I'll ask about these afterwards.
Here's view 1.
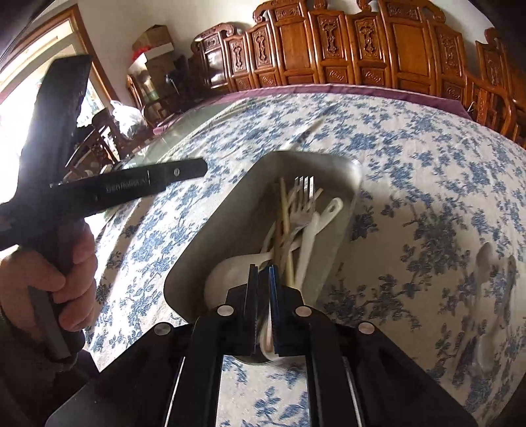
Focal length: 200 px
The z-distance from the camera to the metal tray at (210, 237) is 19.6 cm.
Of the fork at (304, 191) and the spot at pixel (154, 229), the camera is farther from the spot at pixel (154, 229).
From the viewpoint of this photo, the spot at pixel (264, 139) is 38.5 cm away.
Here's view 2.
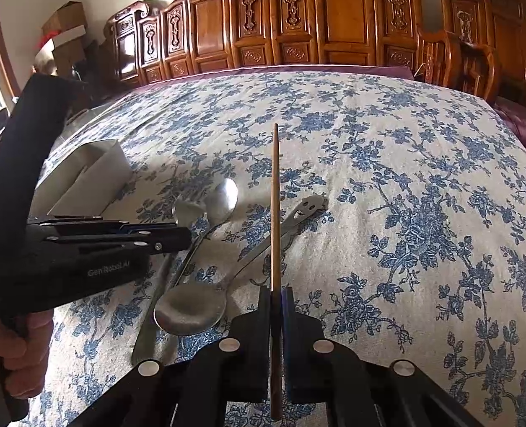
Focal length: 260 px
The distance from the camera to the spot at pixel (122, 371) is 13.6 cm.
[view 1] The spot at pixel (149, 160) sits 55.4 cm from the camera.
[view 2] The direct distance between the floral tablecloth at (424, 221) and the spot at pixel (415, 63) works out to 108.2 cm.
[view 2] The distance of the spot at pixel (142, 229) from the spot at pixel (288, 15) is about 126.1 cm.
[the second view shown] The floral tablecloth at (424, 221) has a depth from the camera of 18.5 cm.
